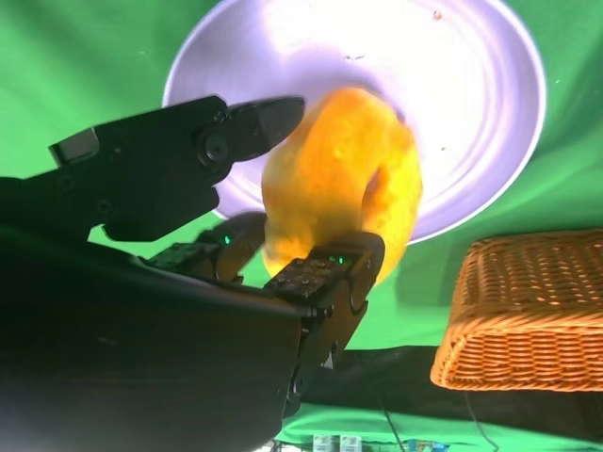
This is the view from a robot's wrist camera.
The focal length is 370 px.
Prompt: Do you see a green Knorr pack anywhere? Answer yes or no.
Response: No

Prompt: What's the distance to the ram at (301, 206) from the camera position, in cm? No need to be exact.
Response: Ram not visible

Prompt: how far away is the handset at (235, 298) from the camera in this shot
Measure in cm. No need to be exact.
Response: Not visible

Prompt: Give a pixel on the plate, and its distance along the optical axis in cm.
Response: (471, 113), 20cm

